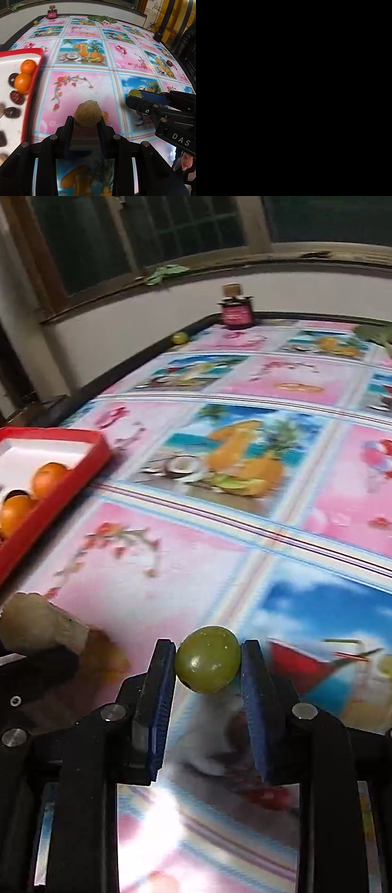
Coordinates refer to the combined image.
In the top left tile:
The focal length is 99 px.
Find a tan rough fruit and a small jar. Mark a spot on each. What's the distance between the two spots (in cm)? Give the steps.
Tan rough fruit: pixel (87, 113), depth ≈ 9.9 cm
Small jar: pixel (52, 13), depth ≈ 40.5 cm
Gap across the image ≈ 51.3 cm
Depth gap = 40.5 − 9.9 = 30.6 cm
Total distance = √(gap across the image² + depth gap²) = √(51.3² + 30.6²) = 59.7 cm
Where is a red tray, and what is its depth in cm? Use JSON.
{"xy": [29, 100], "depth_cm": 13.2}
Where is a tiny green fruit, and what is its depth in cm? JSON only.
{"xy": [35, 22], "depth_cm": 37.2}
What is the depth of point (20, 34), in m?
0.316
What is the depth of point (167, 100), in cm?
11.1
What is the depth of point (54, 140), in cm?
7.3
